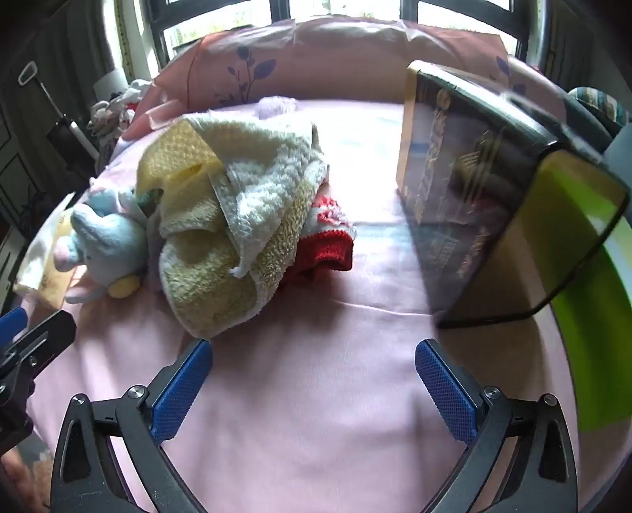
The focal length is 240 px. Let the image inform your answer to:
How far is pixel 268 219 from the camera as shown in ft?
0.321

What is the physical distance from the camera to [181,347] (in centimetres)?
13.4

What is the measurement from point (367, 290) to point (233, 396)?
0.102 meters

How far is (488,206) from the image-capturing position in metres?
0.070

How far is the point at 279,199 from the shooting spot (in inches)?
3.98

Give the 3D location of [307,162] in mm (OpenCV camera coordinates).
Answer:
(-3, -54, 115)

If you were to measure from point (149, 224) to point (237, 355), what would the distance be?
0.425ft

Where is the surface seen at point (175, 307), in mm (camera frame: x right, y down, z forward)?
(-75, 20, 116)

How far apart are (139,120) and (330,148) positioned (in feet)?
1.552

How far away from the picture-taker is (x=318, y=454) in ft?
0.315

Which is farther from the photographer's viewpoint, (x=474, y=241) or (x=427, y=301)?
(x=427, y=301)

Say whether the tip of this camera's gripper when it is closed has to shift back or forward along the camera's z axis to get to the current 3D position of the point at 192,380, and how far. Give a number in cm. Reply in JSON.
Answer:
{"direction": "back", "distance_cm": 4.4}

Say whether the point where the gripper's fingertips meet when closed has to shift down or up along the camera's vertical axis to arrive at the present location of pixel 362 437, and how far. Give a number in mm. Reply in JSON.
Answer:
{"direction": "down", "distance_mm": 47}

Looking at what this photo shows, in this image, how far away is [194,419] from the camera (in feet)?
0.351

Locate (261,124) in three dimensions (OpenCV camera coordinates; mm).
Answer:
(-29, -80, 114)

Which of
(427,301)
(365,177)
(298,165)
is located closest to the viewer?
(298,165)

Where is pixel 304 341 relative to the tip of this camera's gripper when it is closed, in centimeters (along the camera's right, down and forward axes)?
(-0.6, 0.4, 0.5)

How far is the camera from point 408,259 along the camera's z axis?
0.163 meters

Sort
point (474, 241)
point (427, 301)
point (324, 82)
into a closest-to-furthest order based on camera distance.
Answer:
point (474, 241)
point (427, 301)
point (324, 82)

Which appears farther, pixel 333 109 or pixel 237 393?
pixel 333 109

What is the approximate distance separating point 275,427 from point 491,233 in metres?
0.131

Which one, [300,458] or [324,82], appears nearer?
[300,458]

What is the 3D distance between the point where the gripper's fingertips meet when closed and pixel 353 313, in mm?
28

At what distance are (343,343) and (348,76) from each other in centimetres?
49.9

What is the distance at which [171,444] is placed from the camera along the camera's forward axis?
0.096 meters

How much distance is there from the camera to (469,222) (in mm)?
86

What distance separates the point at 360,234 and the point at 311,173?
0.069m
